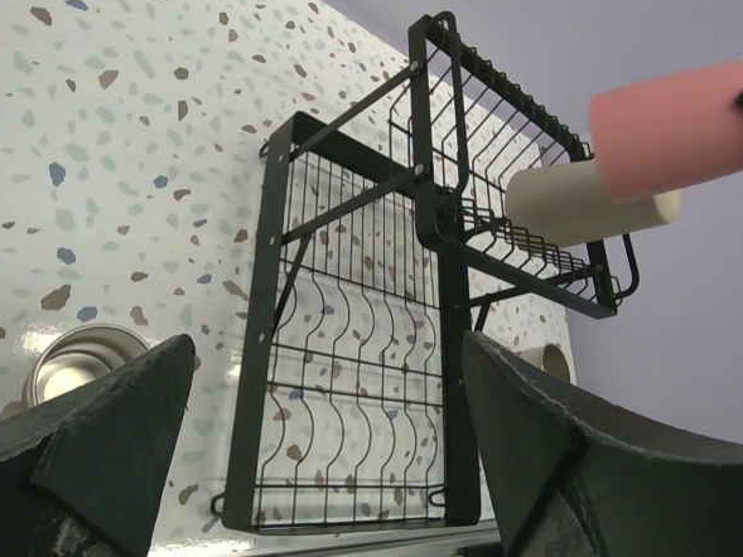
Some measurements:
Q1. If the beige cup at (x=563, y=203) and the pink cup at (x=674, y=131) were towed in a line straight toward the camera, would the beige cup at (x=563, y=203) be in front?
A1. no

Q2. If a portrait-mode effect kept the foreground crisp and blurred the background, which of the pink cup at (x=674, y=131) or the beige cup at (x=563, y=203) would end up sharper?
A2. the pink cup

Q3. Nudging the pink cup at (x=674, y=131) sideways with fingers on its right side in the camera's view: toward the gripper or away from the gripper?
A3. toward the gripper

